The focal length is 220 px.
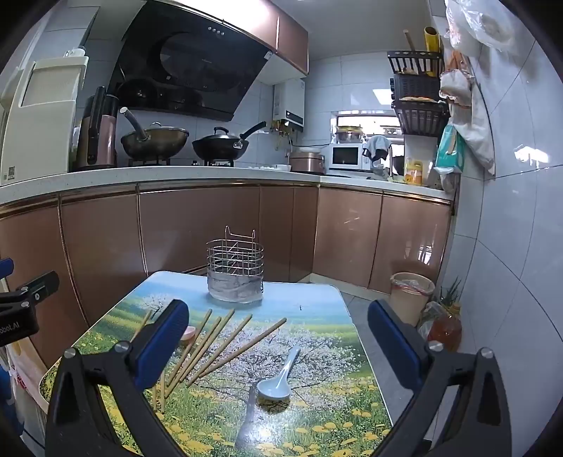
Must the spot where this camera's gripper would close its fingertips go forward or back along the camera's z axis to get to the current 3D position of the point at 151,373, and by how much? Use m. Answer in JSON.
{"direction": "back", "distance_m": 0.063}

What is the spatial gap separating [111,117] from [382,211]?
1391 millimetres

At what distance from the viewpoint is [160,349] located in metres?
0.076

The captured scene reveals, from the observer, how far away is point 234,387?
0.272 m

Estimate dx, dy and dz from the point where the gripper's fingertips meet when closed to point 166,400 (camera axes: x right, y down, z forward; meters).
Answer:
(-0.168, 0.207, 0.091)

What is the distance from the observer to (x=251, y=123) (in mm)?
1538

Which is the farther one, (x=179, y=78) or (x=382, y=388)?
(x=179, y=78)

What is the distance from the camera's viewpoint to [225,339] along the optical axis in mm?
386

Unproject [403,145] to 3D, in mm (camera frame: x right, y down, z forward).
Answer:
(1100, -814, 1547)

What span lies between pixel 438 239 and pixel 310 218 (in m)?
0.835

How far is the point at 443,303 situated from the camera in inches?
33.49

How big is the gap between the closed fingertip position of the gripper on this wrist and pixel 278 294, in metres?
0.460

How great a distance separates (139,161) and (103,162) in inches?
12.49

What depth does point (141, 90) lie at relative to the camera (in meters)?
0.746

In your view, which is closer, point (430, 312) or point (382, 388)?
point (382, 388)

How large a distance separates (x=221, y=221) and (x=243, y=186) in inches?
7.14

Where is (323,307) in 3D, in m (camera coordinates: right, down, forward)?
(0.114, 0.175, 0.514)

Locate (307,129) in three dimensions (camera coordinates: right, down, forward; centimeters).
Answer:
(28.0, -106.1, 191.8)

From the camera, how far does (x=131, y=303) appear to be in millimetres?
444

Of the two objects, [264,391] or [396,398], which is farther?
[396,398]

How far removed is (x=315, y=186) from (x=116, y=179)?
1.178 meters

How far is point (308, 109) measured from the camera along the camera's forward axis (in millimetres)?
1862

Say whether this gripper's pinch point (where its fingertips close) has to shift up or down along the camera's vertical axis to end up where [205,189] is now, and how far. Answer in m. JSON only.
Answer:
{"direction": "up", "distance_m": 0.211}

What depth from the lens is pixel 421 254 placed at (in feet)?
3.559

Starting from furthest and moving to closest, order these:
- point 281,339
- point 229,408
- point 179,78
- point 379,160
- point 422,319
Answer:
point 379,160 → point 422,319 → point 179,78 → point 281,339 → point 229,408

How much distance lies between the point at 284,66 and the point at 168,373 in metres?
1.733

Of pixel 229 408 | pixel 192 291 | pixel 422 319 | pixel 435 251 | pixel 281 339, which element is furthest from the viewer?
pixel 435 251
